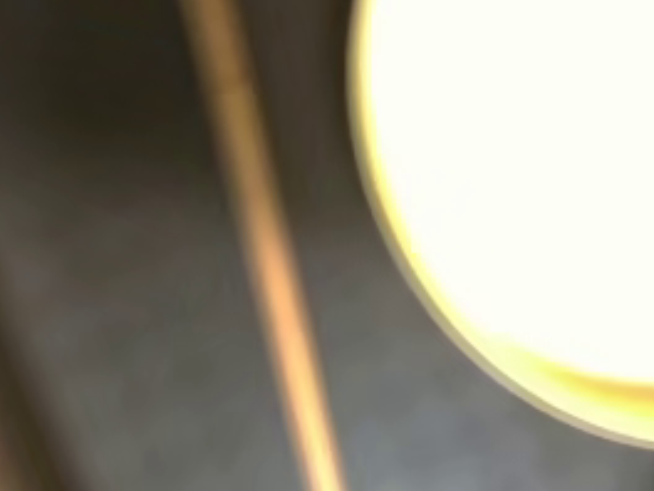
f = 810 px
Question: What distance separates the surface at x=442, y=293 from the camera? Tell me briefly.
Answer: 20.9 cm or so.

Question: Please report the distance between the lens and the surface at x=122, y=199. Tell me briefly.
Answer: Looks like 21.2 cm.

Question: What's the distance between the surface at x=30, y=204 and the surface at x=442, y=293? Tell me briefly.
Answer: Just about 10.9 cm.

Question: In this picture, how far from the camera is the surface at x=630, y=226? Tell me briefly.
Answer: 21.9 cm.

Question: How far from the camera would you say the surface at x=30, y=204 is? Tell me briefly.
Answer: 21.0 cm from the camera.

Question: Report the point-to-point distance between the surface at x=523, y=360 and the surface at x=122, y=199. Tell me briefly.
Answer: Just about 11.3 cm.

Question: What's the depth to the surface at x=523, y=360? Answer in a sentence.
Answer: It's 21.0 cm away.

